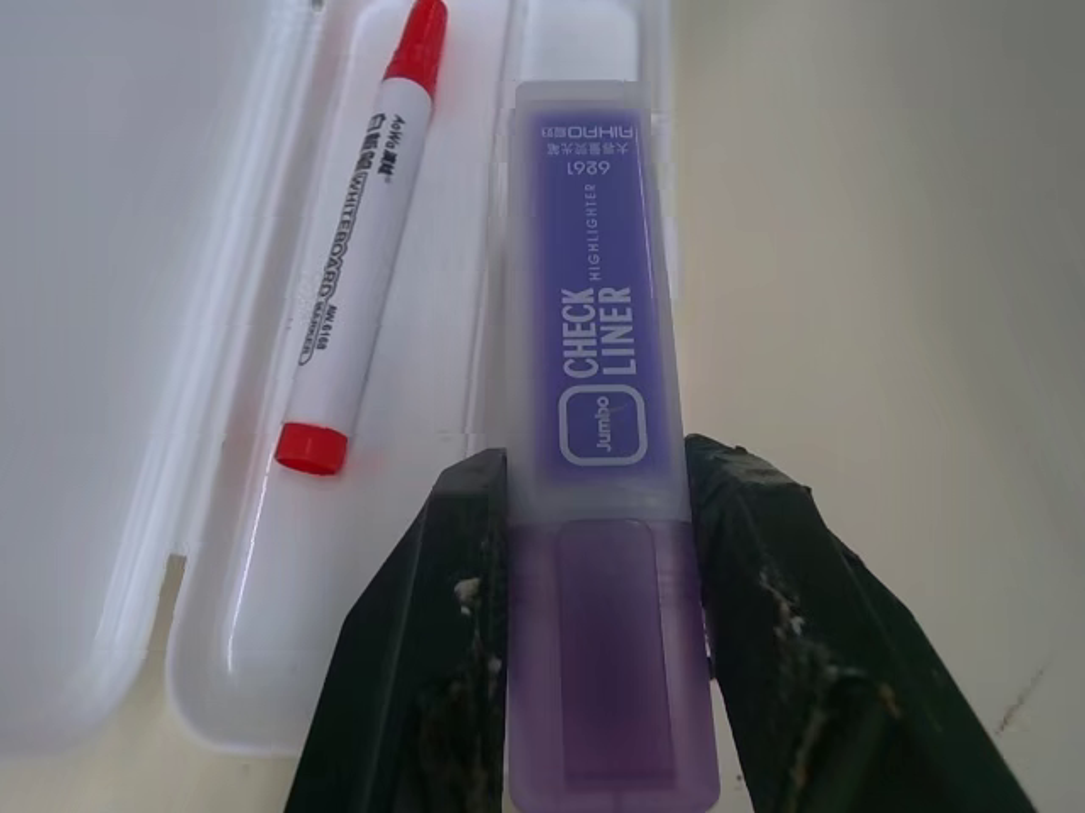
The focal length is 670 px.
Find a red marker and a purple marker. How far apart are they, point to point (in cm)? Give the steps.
Red marker: at (341, 337), depth: about 13.8 cm
Purple marker: at (607, 664), depth: about 8.3 cm
Difference across the image: about 6.8 cm
Depth difference = 13.8 - 8.3 = 5.5 cm
Straight-line distance = sqrt(difference across the image^2 + depth difference^2) = sqrt(6.8^2 + 5.5^2) = 8.7 cm
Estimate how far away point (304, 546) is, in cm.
13.3
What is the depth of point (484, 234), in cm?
15.8
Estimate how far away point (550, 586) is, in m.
0.09
